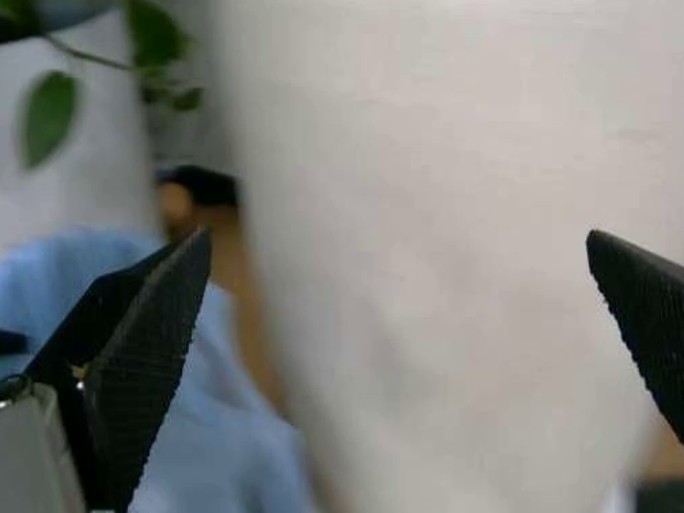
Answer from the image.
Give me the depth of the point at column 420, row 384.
0.285 m.

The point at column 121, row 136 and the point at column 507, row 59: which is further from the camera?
The point at column 121, row 136.

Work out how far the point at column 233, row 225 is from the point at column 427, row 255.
0.873 m.

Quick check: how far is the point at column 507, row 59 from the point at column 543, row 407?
0.181 m.

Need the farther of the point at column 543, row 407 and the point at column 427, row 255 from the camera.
The point at column 543, row 407.

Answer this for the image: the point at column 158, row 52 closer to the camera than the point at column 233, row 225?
Yep.

